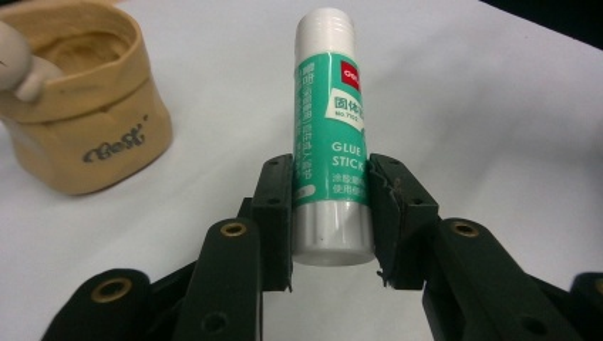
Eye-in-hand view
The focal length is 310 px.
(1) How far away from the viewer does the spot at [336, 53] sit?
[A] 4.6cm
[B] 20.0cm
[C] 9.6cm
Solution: [C]
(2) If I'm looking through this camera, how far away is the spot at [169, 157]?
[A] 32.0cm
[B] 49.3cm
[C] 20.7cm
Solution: [C]
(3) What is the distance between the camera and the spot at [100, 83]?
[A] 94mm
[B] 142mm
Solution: [B]
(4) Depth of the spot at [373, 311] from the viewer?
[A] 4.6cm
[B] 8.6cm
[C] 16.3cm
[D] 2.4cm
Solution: [C]
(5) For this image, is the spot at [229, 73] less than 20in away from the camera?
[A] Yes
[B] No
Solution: [A]
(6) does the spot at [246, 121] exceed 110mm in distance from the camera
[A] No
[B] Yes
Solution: [B]
